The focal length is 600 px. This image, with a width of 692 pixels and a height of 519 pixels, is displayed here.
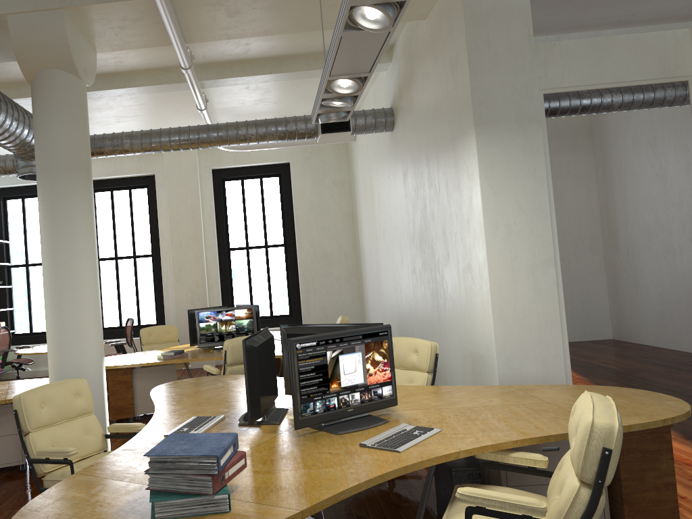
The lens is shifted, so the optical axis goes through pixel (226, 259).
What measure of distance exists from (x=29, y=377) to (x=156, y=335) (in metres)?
4.09

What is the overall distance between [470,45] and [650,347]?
26.0 ft

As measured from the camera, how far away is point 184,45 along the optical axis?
605 centimetres

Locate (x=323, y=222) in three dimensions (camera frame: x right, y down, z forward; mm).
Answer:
(1929, -732, 11909)

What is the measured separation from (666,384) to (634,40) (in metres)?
4.51

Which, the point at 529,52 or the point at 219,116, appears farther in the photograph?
the point at 219,116

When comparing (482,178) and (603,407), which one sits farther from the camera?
(482,178)

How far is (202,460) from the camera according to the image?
2332mm

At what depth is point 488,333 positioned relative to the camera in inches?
198

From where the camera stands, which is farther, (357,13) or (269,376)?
(269,376)

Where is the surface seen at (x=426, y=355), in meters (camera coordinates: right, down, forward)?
(1.69, 0.82, 5.08)

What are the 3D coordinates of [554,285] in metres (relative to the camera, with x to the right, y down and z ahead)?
(2.68, 0.21, 4.89)

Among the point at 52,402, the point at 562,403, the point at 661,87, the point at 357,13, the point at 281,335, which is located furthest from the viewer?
the point at 661,87

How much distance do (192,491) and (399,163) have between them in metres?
6.26

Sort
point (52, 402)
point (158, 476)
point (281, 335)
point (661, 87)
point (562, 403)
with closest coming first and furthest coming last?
point (158, 476)
point (562, 403)
point (52, 402)
point (281, 335)
point (661, 87)

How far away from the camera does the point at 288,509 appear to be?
2314 mm

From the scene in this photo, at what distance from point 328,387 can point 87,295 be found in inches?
111

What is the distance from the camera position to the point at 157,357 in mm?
7536

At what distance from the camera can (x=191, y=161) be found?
11.9 meters

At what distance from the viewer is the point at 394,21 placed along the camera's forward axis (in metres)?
3.08

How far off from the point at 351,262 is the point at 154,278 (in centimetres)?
402

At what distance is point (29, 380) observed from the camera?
6.46 metres

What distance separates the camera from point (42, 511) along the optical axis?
2.49 m
